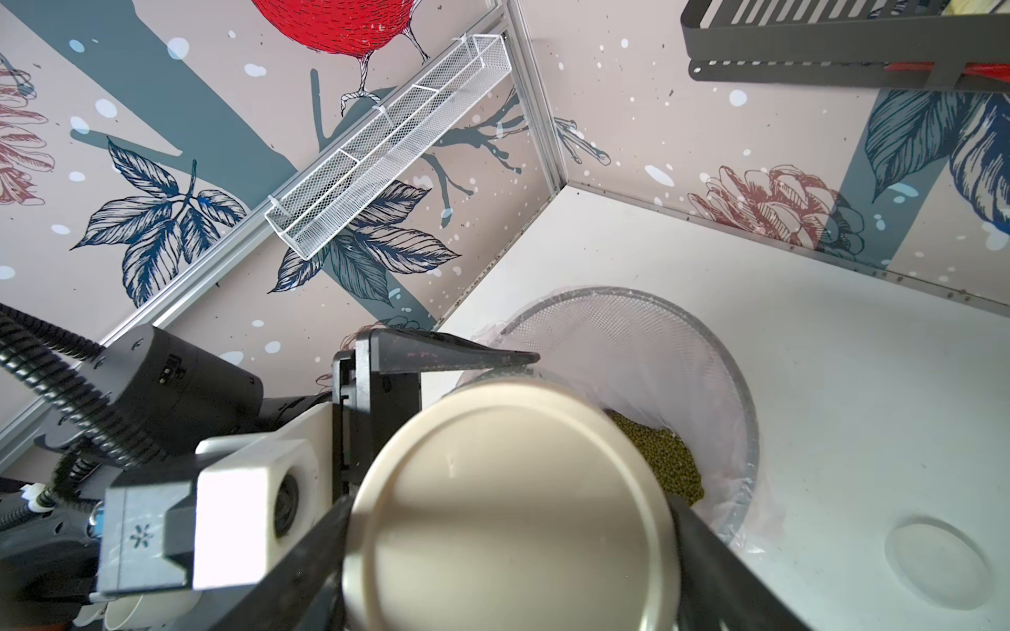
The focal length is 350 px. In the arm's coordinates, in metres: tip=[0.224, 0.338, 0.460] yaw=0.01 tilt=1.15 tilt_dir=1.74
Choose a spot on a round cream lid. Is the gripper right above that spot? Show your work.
Round cream lid: at (510, 529)
Going straight down, the gripper lands at: (509, 513)
Offset right in the picture ≈ 0.003 m
Offset up in the picture ≈ -0.005 m
Picture right, in the arm's axes = (cos(yaw), sin(yaw)) = (cos(0.01), sin(0.01)) = (1.000, 0.010)
Picture up, in the arm's axes = (-sin(yaw), cos(yaw)) = (-0.010, 1.000)
Move = offset right × picture right + offset up × picture up = 0.003 × (1.000, 0.010) + (-0.005) × (-0.010, 1.000) = (0.003, -0.005) m
Goal = tip + move = (0.224, 0.338) + (0.003, -0.005) = (0.227, 0.333) m
Length of the move = √(0.003² + (-0.005)²) = 0.006 m
Lined up (within 0.02 m)? 0.006 < 0.02, so yes
